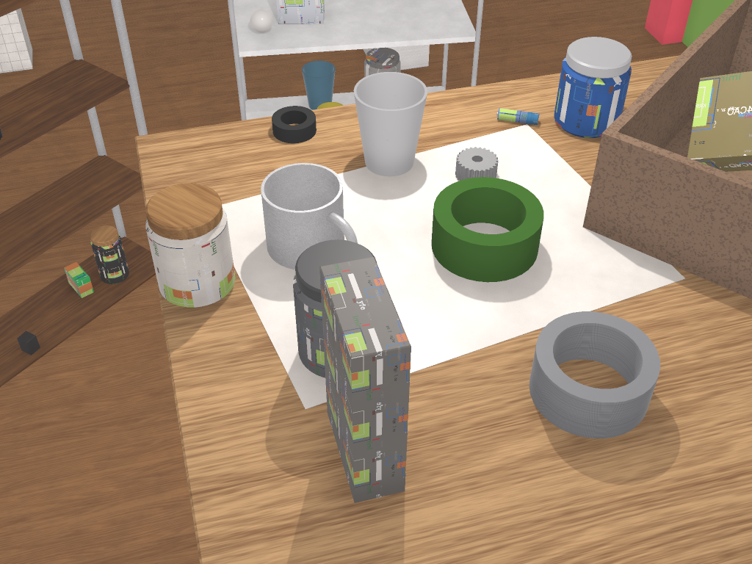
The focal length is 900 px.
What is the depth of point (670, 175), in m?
0.869
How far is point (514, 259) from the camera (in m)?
0.894
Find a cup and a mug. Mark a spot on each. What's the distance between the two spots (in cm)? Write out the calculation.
Cup: at (390, 126), depth ~ 98.0 cm
Mug: at (306, 225), depth ~ 88.0 cm
Offset in the image plane ~ 14.0 cm
Depth offset = 98.0 - 88.0 = 10.0 cm
Distance = sqrt(offset in the image plane**2 + depth offset**2) = sqrt(14.0**2 + 10.0**2) = 17.2 cm
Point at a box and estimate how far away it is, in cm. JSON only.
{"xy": [366, 377], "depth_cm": 61.9}
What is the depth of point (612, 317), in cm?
80.6
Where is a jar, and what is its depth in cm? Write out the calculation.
Pixel: (190, 244)
Edges: (177, 184), (204, 306)
Span in pixels = sqrt((204 - 177)**2 + (306 - 184)**2) = 125 px
Real span ~ 11.8 cm
Distance = focal length * real span / span in pixels = 900 * 11.8 / 125 = 85.0 cm
